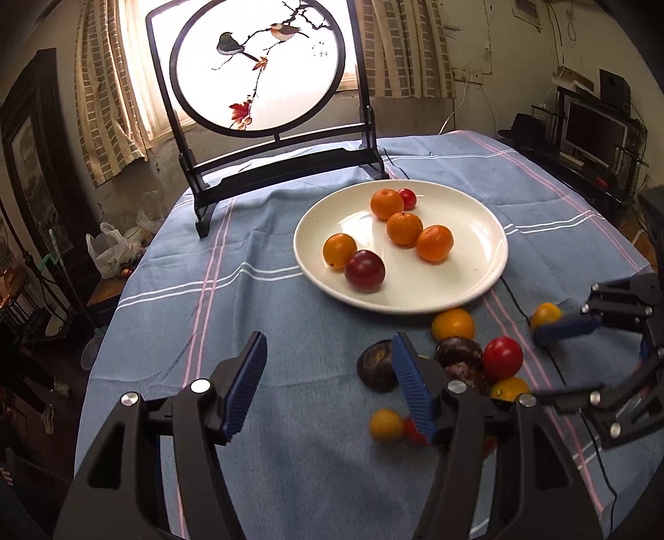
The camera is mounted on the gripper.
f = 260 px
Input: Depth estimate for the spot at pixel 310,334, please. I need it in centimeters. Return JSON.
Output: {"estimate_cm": 23.4}
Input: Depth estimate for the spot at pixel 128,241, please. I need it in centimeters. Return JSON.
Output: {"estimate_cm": 90.3}
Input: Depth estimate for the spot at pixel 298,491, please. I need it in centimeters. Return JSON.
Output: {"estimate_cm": 13.0}
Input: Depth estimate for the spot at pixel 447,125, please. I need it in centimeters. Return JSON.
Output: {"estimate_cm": 100.3}
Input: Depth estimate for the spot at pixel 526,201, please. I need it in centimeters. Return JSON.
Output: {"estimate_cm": 35.3}
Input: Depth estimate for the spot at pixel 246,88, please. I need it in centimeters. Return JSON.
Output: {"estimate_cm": 32.7}
